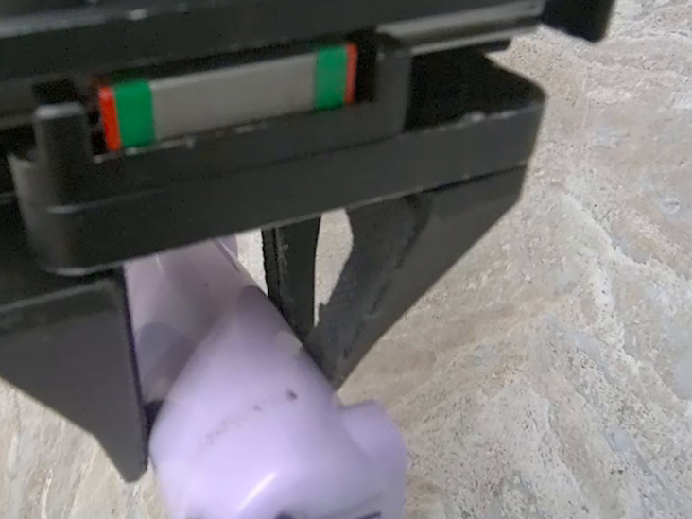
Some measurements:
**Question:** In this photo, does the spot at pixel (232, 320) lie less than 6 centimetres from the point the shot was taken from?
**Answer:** Nope

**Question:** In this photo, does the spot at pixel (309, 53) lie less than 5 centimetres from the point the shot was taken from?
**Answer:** Nope

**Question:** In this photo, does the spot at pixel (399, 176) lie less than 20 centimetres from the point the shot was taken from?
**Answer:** Yep

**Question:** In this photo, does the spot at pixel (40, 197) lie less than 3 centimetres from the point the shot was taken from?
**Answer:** Nope

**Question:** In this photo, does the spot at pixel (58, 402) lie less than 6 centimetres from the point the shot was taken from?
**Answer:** Nope

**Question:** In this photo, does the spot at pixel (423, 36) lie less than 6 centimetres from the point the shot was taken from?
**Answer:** Nope

